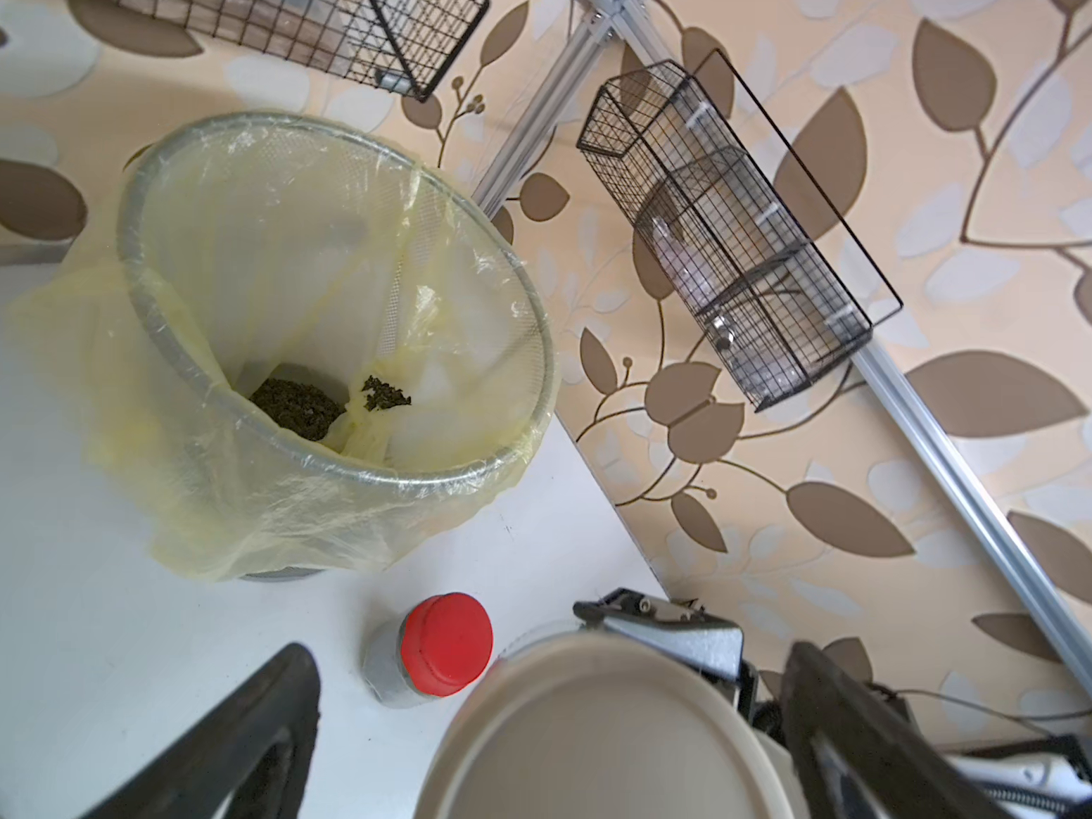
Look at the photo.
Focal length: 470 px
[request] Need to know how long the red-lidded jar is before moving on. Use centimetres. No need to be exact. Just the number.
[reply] 12
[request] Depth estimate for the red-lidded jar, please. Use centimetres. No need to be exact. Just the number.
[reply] 36
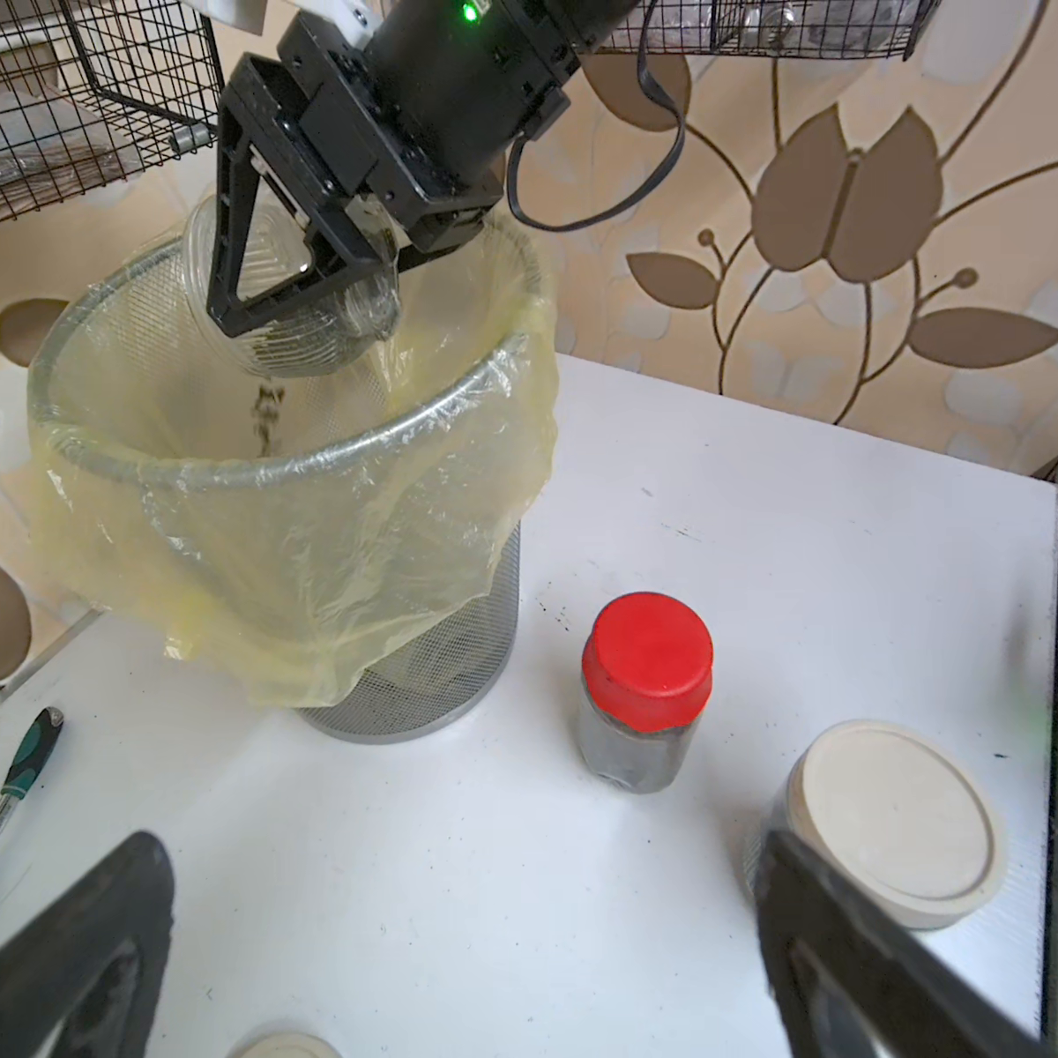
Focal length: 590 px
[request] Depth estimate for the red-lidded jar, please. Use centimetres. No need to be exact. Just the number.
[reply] 32
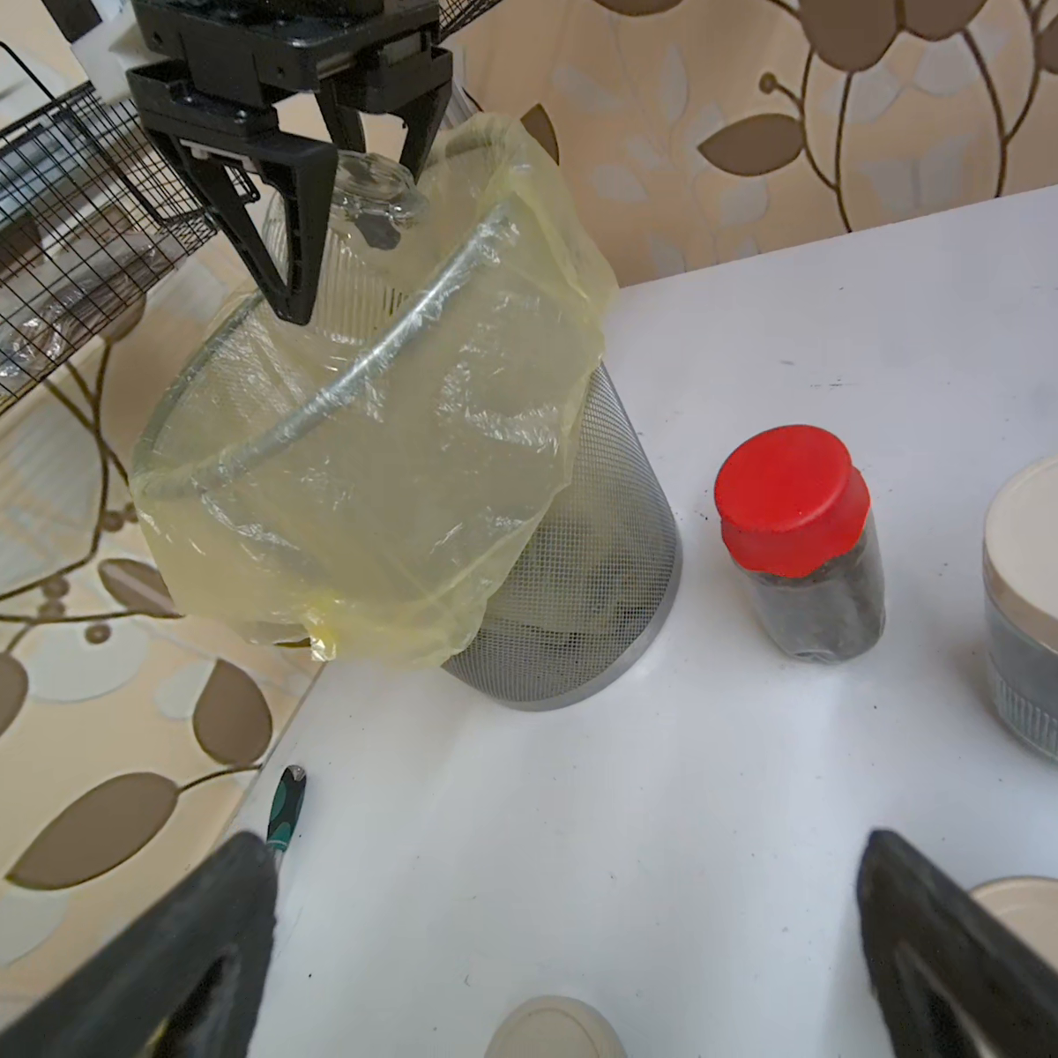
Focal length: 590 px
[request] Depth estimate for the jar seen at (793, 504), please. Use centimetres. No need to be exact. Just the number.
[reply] 27
